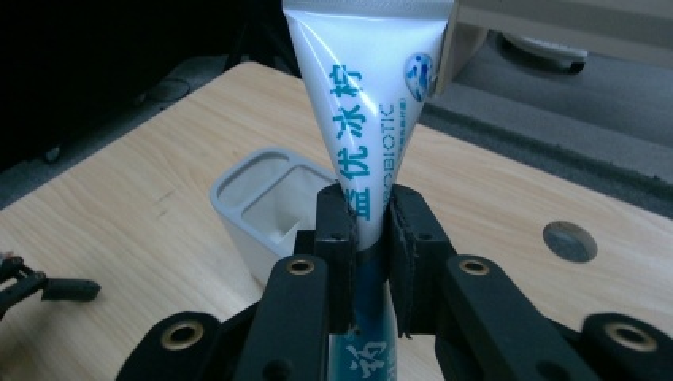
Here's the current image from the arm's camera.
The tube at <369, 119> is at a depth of 8.3 centimetres.
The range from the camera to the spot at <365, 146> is 8.5 centimetres.
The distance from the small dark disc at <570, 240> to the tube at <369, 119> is 36.1 centimetres.
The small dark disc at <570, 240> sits 35.1 centimetres from the camera.
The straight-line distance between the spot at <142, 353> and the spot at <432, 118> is 147.5 centimetres.
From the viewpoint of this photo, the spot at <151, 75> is 152.8 centimetres away.
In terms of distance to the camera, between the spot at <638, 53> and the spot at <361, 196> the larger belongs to the spot at <638, 53>.
